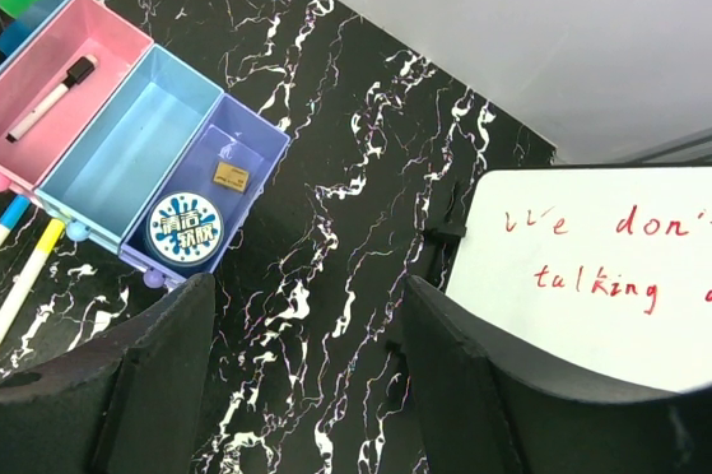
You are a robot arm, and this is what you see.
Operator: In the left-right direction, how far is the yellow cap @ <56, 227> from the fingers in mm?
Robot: left 224
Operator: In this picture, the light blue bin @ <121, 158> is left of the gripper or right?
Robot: left
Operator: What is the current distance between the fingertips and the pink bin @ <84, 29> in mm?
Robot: 432
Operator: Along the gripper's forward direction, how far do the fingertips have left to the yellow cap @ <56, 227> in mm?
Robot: 202
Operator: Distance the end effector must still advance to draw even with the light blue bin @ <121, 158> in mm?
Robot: 273
